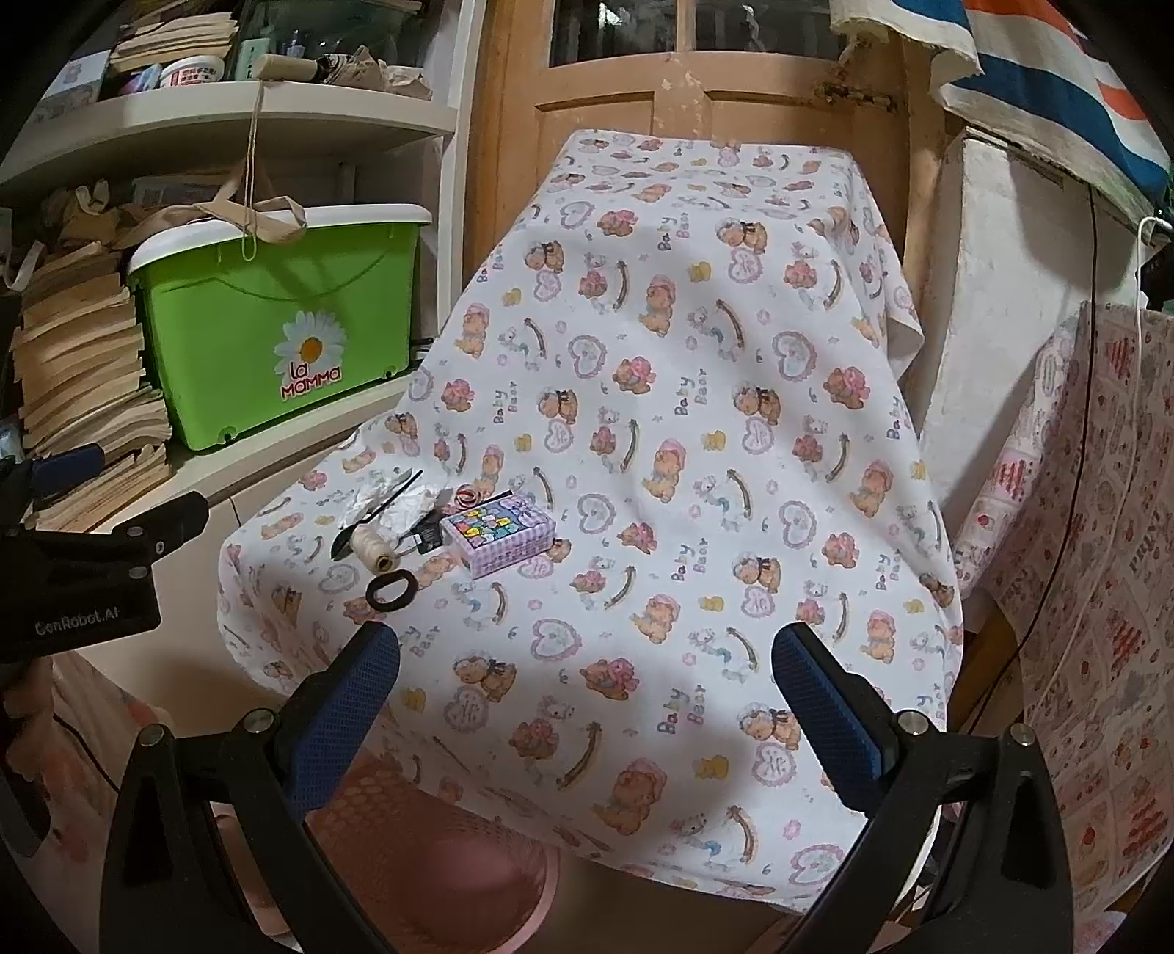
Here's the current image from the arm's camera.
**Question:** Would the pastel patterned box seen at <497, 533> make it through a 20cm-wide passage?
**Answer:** Yes

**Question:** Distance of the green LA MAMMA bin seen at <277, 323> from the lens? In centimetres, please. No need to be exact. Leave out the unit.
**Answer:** 43

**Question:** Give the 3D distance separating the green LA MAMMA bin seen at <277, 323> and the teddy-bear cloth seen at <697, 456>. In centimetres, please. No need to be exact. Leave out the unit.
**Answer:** 51

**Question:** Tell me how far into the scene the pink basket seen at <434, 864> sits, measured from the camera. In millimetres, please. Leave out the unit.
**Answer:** 404

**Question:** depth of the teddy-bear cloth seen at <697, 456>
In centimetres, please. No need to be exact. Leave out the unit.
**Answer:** 34

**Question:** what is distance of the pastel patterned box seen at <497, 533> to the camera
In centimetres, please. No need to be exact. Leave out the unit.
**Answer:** 32

